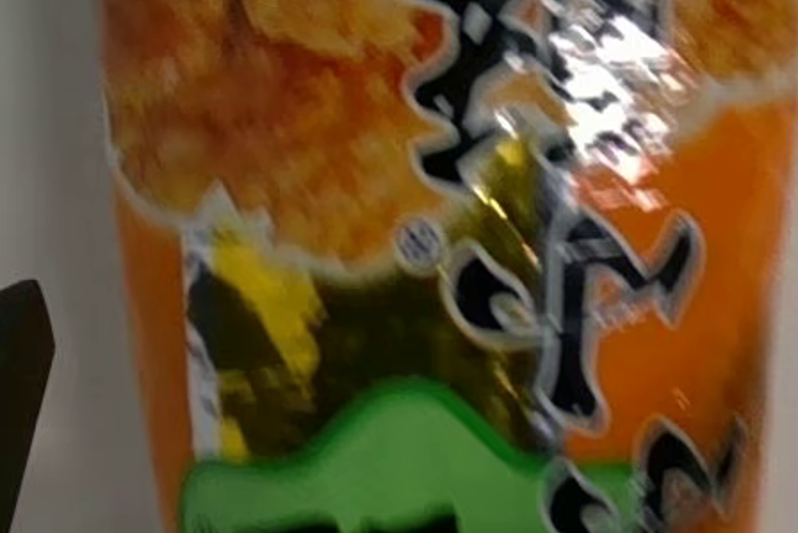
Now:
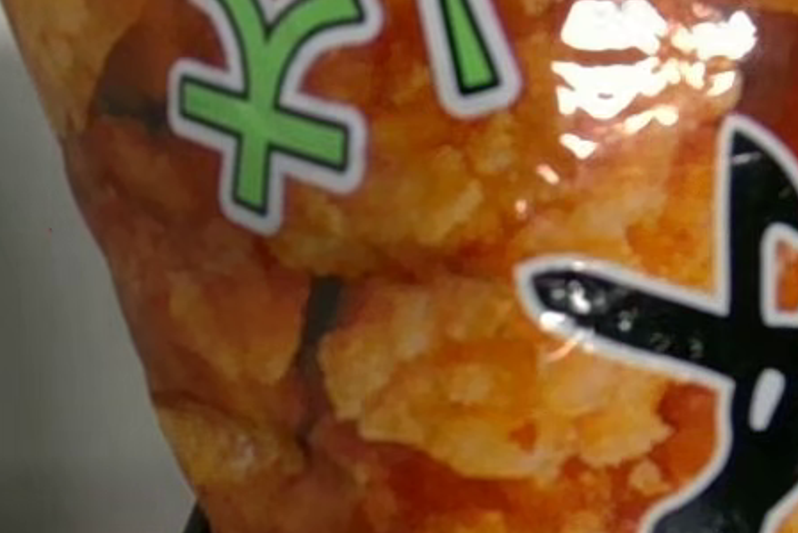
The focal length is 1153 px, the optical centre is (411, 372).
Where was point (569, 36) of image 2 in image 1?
moved
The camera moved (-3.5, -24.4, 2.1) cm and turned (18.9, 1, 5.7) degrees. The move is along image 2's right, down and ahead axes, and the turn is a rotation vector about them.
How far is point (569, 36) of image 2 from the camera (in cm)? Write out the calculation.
In image 1: it moved, so can't triangulate
Estimated depth ~ 5.5 cm
